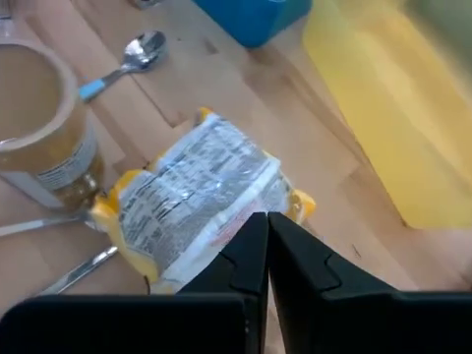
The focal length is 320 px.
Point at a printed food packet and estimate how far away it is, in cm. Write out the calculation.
Location: (176, 207)
Edges: (133, 265), (265, 153)
Size in the image = sqrt((265 - 133)**2 + (265 - 153)**2) = 173 px
Physical size ~ 11.0 cm
Distance = focal length * physical size / size in the image = 320 * 11.0 / 173 = 20.3 cm
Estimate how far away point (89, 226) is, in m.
0.231
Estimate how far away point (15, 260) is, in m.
0.213
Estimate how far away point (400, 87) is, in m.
0.355
